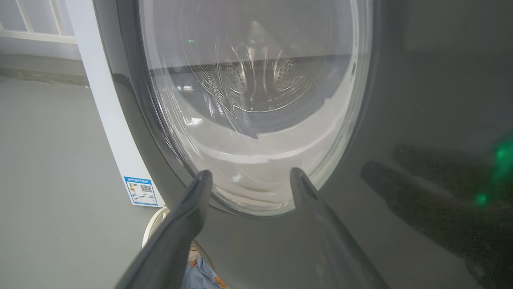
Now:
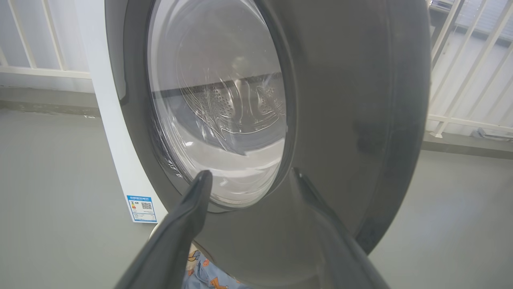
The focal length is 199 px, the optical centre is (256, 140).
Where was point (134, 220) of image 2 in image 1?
[133, 202]
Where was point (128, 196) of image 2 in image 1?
[125, 178]
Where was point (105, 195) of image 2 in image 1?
[104, 173]
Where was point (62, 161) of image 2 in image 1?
[60, 134]
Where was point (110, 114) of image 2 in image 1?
[99, 83]
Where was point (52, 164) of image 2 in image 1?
[49, 137]
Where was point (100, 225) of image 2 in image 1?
[97, 206]
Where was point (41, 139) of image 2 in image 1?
[40, 110]
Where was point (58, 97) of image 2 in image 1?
[58, 65]
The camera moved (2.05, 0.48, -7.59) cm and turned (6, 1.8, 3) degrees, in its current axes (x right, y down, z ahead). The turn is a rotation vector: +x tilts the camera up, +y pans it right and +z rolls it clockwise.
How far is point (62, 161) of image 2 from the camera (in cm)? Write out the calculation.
In image 1: (60, 134)
Lens distortion: too large to triangulate
Estimated depth ≈ 76.2 cm
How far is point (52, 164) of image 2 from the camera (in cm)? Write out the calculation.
In image 1: (49, 137)
Lens distortion: too large to triangulate
Estimated depth ≈ 74.0 cm
